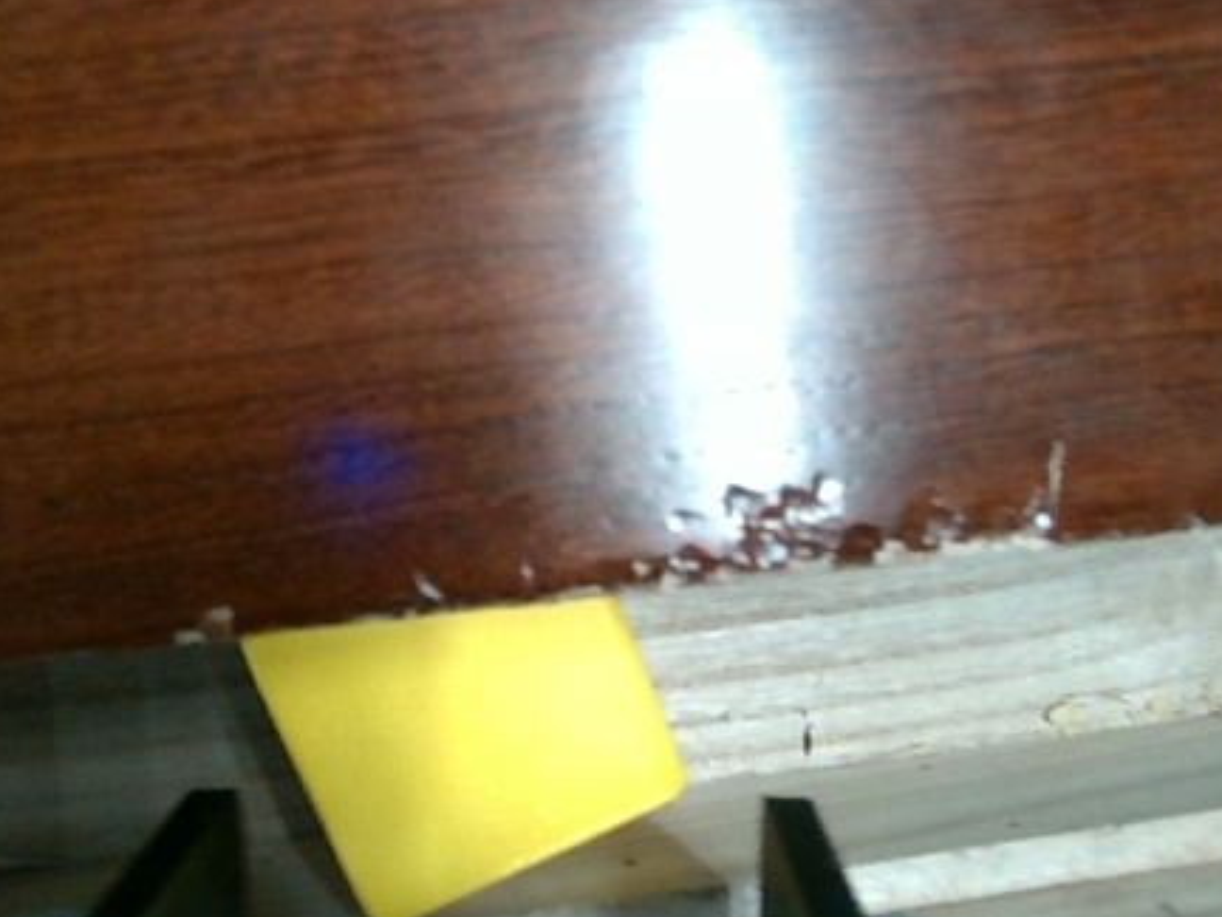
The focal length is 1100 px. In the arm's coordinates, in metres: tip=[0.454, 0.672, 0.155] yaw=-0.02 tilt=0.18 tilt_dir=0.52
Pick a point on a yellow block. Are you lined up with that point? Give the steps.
Yellow block: at (476, 742)
Where the gripper would land: (508, 840)
Offset right in the picture: about -0.004 m
Offset up in the picture: about 0.016 m
Picture right, in the arm's axes = (cos(yaw), sin(yaw)) = (cos(-0.02), sin(-0.02)) = (1.000, -0.020)
Picture up, in the arm's axes = (-sin(yaw), cos(yaw)) = (0.020, 1.000)
Move = offset right * picture right + offset up * picture up = -0.004 * (1.000, -0.020) + 0.016 * (0.020, 1.000) = (-0.004, 0.016) m
New position = tip + move = (0.454, 0.672) + (-0.004, 0.016) = (0.450, 0.688) m
Distance to move = sqrt((-0.004)^2 + 0.016^2) = 0.016 m
Lined up (within 0.02 m)? 0.016 < 0.02, so yes
